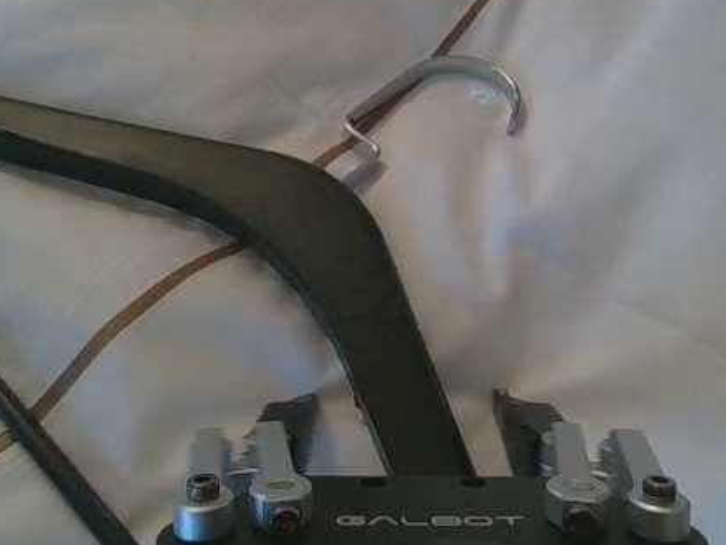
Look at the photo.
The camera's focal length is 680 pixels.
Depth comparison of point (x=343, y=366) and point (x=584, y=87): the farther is point (x=584, y=87).
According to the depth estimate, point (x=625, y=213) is 246 mm from the camera.
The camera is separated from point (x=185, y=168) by 259 mm.
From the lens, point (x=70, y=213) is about 259 mm away.
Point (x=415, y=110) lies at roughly 290 mm from the camera.
